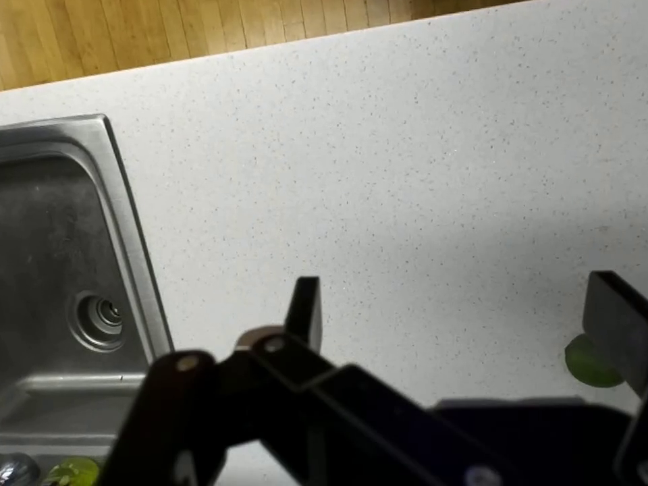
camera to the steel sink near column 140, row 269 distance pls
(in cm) About 65.0 centimetres.
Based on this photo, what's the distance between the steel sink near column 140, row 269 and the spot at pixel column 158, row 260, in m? Around 0.030 metres.
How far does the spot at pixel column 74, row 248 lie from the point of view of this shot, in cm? Maybe 81.9 centimetres.
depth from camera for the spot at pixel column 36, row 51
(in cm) Maybe 184.2 centimetres.
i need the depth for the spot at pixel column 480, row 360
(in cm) 57.5 centimetres from the camera.
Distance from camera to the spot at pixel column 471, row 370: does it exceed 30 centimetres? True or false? True.
